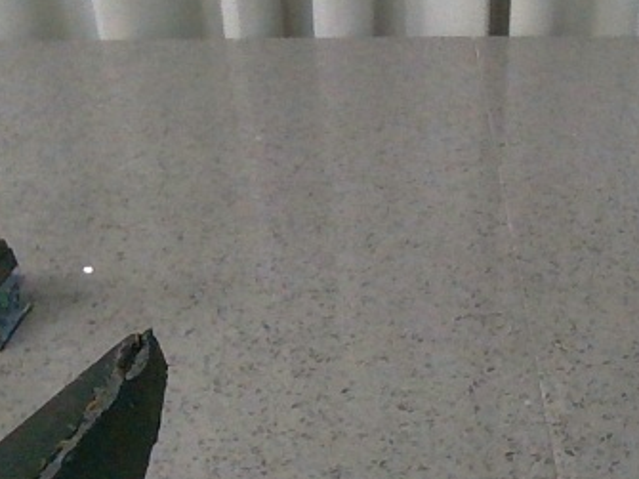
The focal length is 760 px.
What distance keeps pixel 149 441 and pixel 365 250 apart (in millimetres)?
299

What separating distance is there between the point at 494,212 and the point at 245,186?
0.484 feet

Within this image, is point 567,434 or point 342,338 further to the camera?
point 342,338

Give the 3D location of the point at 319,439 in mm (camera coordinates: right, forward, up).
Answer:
(1, 296, -76)

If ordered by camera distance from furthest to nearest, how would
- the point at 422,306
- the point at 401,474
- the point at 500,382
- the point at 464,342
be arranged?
the point at 422,306, the point at 464,342, the point at 500,382, the point at 401,474

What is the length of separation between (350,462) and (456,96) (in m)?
0.34

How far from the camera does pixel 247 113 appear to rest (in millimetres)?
543

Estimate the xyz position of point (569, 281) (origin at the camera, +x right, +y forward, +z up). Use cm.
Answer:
(12.2, 36.3, -2.0)

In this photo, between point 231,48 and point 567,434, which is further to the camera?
point 231,48

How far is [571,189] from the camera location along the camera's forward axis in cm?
43.1

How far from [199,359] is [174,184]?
0.16 metres

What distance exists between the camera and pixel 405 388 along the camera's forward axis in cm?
31.3

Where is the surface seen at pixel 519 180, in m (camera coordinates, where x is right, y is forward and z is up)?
(0.120, 0.445, 0.035)

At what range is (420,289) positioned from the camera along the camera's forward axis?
36.5 centimetres

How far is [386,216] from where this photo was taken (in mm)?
420

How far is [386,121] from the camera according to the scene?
1.703 feet

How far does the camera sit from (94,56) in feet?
2.14

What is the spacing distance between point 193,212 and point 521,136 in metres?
0.22

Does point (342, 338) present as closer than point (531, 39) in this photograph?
Yes

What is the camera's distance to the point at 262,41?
0.67 metres

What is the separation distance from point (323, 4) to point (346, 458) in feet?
1.58

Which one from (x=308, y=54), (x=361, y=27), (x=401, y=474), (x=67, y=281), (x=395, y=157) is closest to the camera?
(x=401, y=474)

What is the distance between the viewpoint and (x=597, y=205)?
1.366 ft
